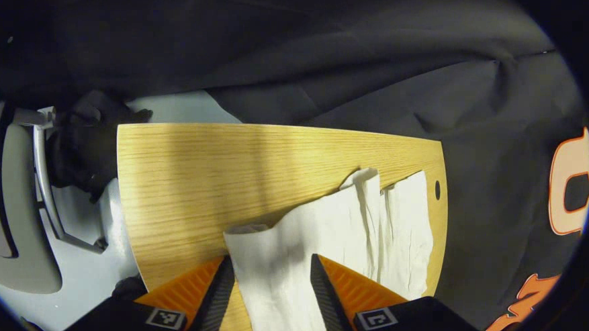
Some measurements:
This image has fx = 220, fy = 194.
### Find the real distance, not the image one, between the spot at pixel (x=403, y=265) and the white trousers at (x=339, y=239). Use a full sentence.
Going straight from the spot at pixel (x=403, y=265) to the white trousers at (x=339, y=239) covers 20.1 centimeters.

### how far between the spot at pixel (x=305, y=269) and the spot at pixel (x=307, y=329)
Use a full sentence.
The Euclidean distance from the spot at pixel (x=305, y=269) to the spot at pixel (x=307, y=329) measures 7.7 centimeters.

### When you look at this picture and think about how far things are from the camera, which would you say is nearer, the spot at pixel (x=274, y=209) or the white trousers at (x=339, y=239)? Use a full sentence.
The spot at pixel (x=274, y=209) and the white trousers at (x=339, y=239) differ in depth, and the closer of them is the spot at pixel (x=274, y=209).

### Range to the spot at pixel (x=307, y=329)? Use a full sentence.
In camera coordinates, the spot at pixel (x=307, y=329) has a depth of 14.5 centimeters.

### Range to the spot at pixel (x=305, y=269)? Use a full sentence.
The spot at pixel (x=305, y=269) sits 16.2 centimeters from the camera.

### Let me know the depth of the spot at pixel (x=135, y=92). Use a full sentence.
In camera coordinates, the spot at pixel (x=135, y=92) has a depth of 49.1 centimeters.

